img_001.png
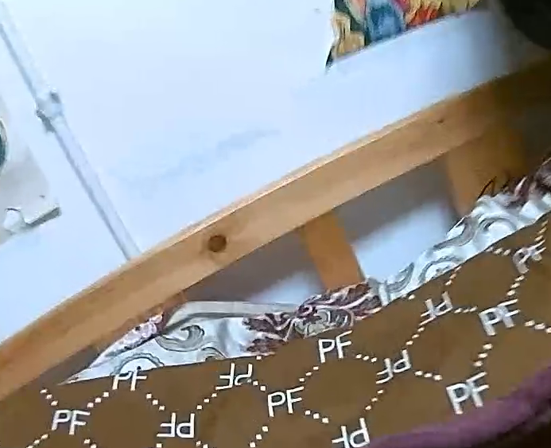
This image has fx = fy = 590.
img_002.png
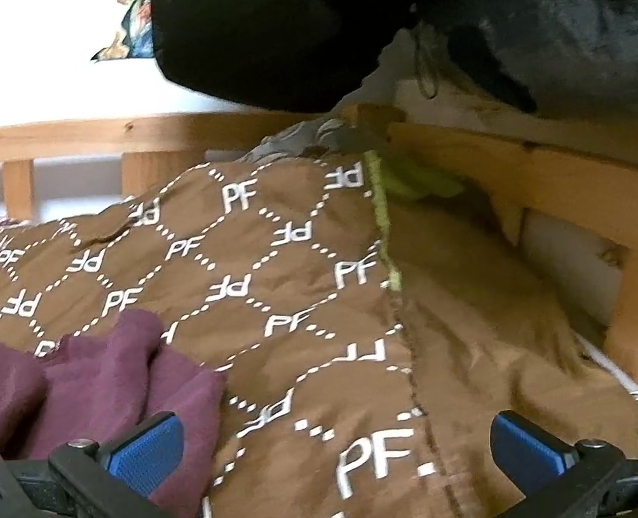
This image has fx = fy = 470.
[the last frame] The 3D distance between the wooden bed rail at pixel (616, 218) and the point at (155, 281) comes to 36.5 centimetres.
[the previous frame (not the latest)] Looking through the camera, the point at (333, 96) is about 69.7 centimetres away.
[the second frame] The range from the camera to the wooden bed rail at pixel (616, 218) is 27.5 centimetres.
